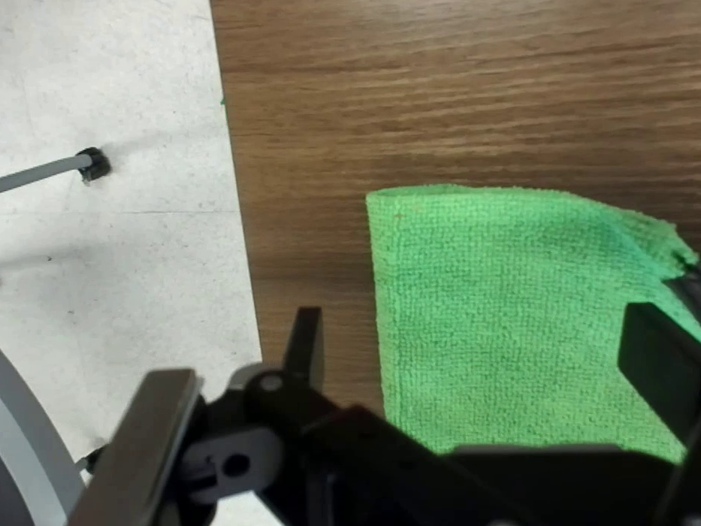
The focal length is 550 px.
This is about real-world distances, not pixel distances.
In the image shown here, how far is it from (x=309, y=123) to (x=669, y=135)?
13.2 centimetres

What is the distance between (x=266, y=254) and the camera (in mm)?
242

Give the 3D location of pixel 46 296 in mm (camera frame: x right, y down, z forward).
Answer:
(-632, 70, 1189)

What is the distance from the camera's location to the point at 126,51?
98.0 cm

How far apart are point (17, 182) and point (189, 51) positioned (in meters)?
0.343

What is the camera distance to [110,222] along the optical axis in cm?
109.4

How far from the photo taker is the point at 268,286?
0.246 meters

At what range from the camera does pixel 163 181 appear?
103.7 centimetres

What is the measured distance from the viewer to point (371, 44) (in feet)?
0.673

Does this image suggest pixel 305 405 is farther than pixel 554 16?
No

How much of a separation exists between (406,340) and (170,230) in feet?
3.025

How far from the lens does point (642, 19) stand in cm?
17.8

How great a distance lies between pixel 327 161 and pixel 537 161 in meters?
0.081

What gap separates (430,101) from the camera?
20.5cm

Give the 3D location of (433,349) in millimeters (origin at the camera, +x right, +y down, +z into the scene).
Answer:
(34, 35, 222)

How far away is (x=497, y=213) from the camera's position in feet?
0.646

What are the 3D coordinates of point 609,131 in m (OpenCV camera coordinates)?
(0.092, -0.047, 0.191)

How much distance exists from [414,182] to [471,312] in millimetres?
56

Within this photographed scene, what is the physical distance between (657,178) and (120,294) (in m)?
1.112

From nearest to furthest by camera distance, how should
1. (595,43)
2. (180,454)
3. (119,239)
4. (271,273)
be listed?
1. (180,454)
2. (595,43)
3. (271,273)
4. (119,239)

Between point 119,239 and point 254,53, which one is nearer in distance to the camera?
point 254,53

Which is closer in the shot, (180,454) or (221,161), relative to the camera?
(180,454)

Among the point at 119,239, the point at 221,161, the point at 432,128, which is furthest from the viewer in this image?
the point at 119,239
